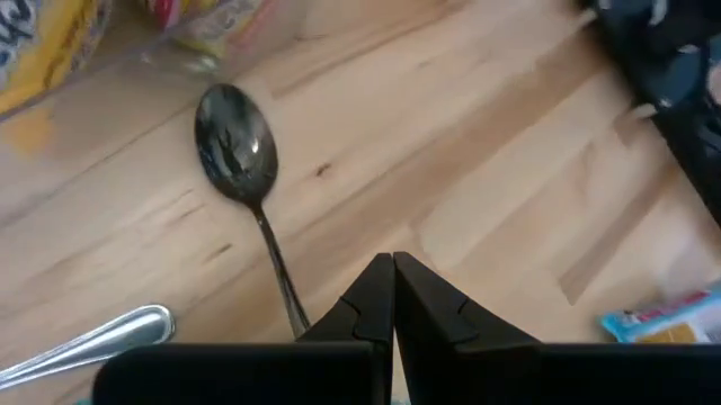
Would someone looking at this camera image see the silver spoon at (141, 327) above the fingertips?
No.
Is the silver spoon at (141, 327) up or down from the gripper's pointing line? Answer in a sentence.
In the gripper's frame, the vertical direction toward the silver spoon at (141, 327) is down.
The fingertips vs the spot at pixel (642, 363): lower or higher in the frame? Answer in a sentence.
The fingertips are higher in the frame.
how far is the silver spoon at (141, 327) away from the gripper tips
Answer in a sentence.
The straight-line distance between the gripper tips and the silver spoon at (141, 327) is 14.3 cm.
